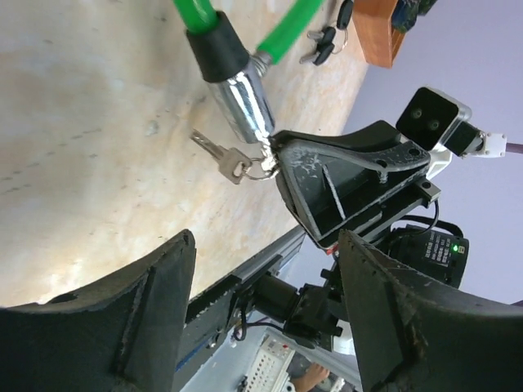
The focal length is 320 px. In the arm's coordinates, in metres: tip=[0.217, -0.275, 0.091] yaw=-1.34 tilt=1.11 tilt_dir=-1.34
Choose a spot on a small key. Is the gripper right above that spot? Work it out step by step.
Small key: pixel (231, 161)
Where the gripper would land: (136, 181)
Error right in the image ≈ 0.034 m
Error up in the image ≈ 0.003 m
Image right, in the arm's axes = (cos(yaw), sin(yaw)) = (cos(-1.34), sin(-1.34)) = (0.229, -0.973)
Image up, in the arm's axes = (-sin(yaw), cos(yaw)) = (0.973, 0.229)
Move = error right × image right + error up × image up = 0.034 × (0.229, -0.973) + 0.003 × (0.973, 0.229) = (0.011, -0.032) m
New position = tip + move = (0.217, -0.275) + (0.011, -0.032) = (0.228, -0.307) m
Distance to move = √(0.011² + (-0.032)²) = 0.034 m
Lined up (within 0.02 m)? 0.034 ≥ 0.02, so no
